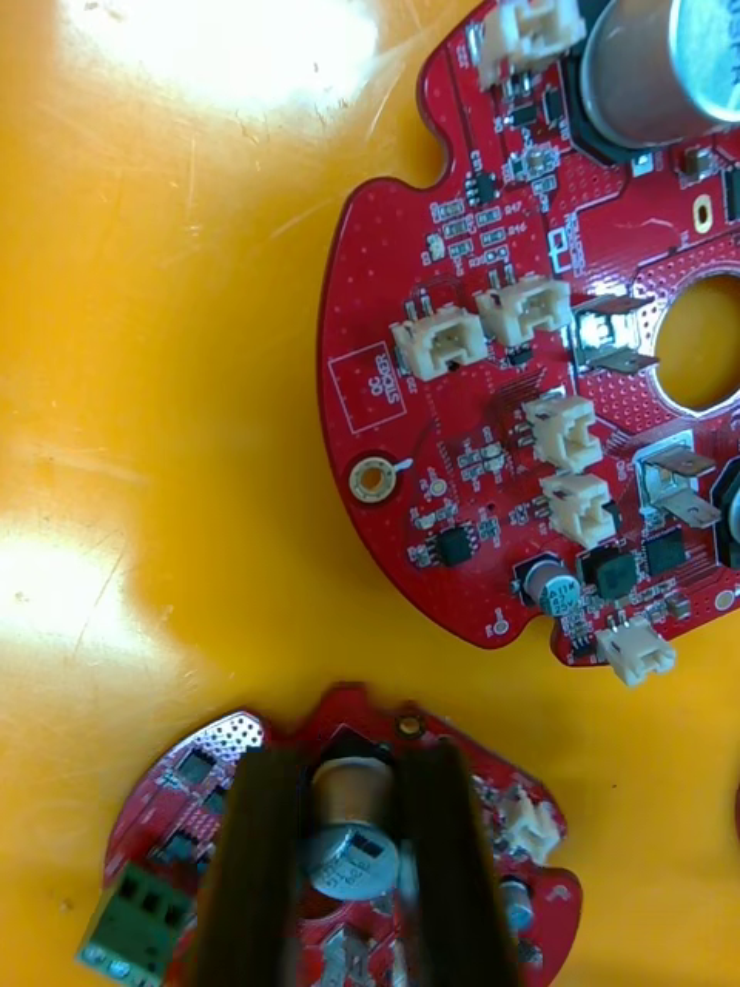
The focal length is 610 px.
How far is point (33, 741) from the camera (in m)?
0.109
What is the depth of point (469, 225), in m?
0.069
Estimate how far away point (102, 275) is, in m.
0.081
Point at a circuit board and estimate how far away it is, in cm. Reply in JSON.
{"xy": [455, 471], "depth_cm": 7.9}
